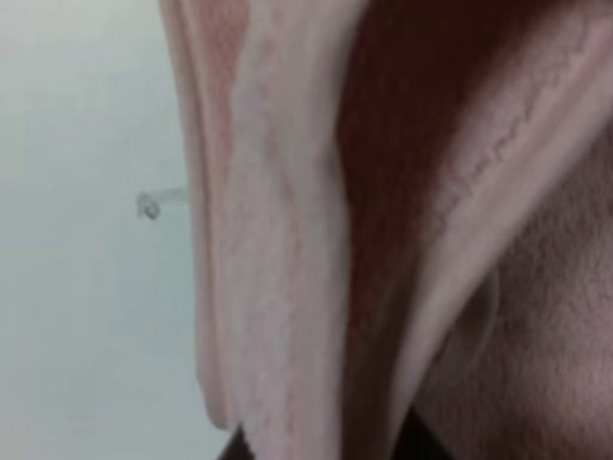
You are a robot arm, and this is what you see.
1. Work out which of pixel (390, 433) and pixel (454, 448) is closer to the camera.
pixel (390, 433)
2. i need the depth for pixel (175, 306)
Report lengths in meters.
0.207 m
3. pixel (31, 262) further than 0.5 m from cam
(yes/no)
no
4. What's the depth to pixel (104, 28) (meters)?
0.192 m
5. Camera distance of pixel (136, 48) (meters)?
0.192 m
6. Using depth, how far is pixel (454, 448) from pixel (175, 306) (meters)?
0.089 m
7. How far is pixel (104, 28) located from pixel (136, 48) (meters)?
0.010 m
